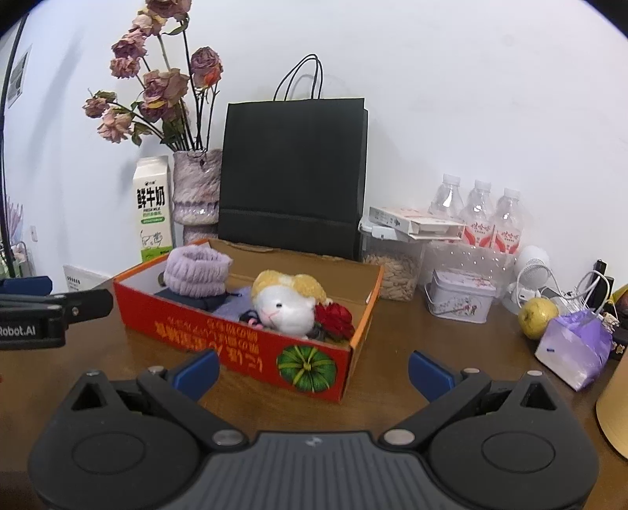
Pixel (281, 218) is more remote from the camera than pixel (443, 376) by 381 mm.
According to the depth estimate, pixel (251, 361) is 283 mm from the camera.
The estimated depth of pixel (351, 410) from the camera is 262 mm.
